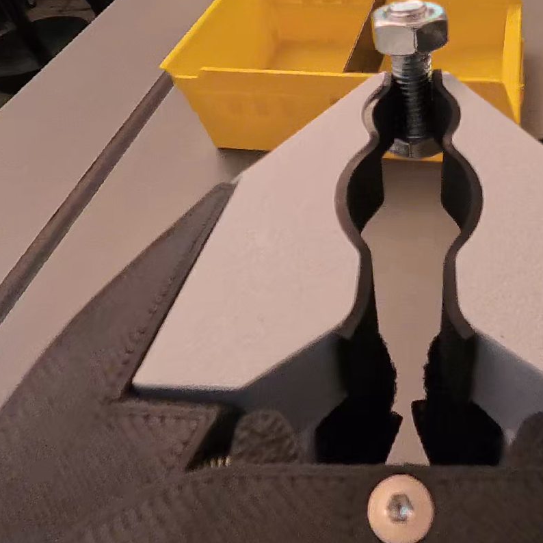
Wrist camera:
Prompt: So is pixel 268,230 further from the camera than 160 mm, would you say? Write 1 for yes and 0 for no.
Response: 0

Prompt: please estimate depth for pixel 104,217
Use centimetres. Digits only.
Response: 52

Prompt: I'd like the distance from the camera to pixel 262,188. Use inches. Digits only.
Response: 4

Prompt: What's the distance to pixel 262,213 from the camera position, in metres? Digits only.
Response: 0.09

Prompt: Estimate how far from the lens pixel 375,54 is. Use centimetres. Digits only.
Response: 53

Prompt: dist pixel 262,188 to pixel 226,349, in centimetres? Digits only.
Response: 3

